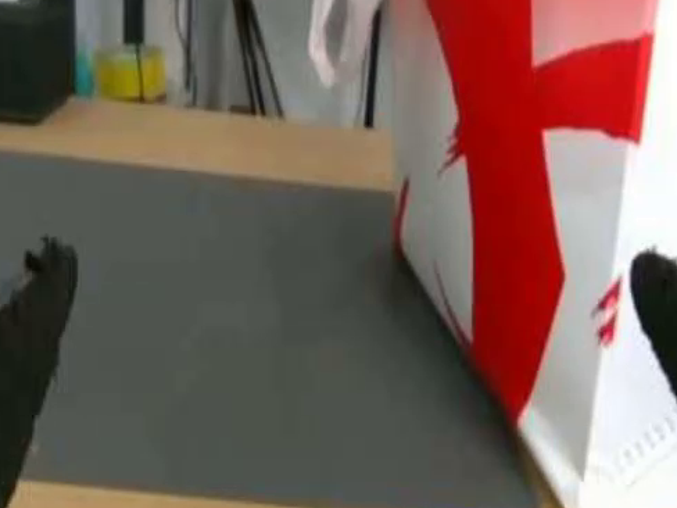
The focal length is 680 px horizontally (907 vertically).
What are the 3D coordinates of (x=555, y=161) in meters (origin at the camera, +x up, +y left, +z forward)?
(0.029, -0.091, 0.289)

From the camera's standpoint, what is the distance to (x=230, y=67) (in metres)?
2.762

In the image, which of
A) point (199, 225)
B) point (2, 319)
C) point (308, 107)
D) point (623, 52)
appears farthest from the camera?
point (308, 107)

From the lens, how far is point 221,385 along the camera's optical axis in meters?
0.361

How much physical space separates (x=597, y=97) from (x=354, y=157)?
0.491 metres

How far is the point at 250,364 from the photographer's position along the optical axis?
1.254 feet

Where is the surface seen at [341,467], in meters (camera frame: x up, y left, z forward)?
(-0.077, 0.000, 0.321)

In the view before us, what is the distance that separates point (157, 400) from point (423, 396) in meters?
0.146

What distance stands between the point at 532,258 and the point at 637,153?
5.7 centimetres

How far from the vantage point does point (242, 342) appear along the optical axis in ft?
1.315

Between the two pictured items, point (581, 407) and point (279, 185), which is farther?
point (279, 185)

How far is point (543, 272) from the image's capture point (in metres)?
0.301

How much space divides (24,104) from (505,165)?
0.580m

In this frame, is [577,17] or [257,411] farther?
[257,411]

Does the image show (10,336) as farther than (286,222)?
No

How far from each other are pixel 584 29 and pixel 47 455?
0.890ft

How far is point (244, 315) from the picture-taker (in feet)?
1.398

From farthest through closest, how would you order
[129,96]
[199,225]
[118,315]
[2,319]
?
[129,96], [199,225], [118,315], [2,319]

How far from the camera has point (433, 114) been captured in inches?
13.93

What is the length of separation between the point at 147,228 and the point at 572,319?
1.125 feet

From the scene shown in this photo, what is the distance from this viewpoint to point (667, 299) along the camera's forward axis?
0.369 ft

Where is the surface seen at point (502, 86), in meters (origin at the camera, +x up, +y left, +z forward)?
(0.056, -0.072, 0.305)

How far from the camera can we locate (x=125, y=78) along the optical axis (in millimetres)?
1047
